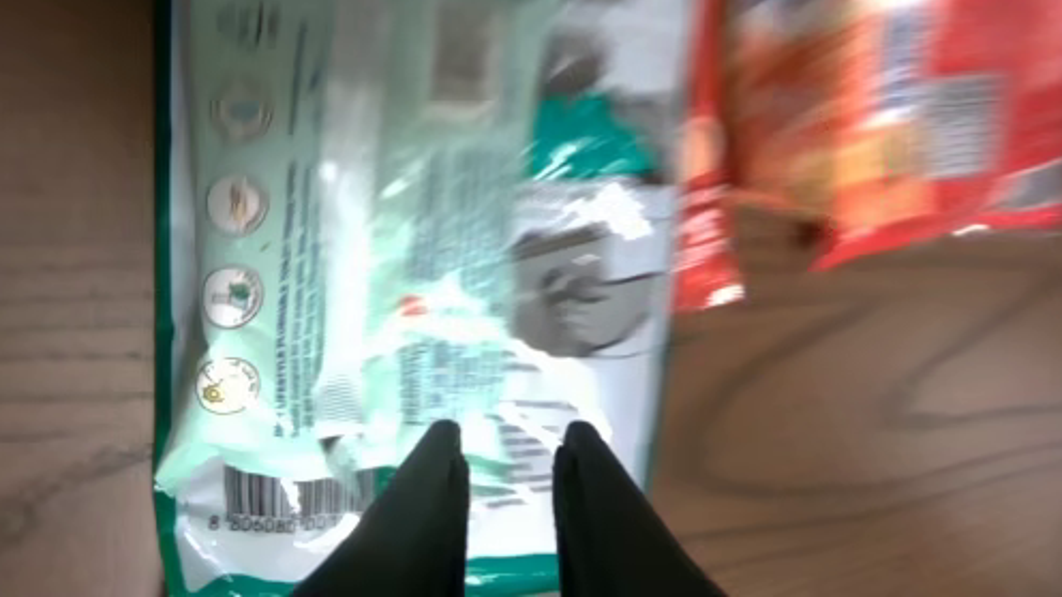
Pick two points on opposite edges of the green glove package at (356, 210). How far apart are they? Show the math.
Real span ≈ 12.8 cm
Opposite edges: (159, 209), (675, 213)
Span in the image = √((675 - 159)² + (213 - 209)²) = 516 px
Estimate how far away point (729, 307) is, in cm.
22.9
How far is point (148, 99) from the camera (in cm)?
15.9
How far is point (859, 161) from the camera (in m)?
0.172
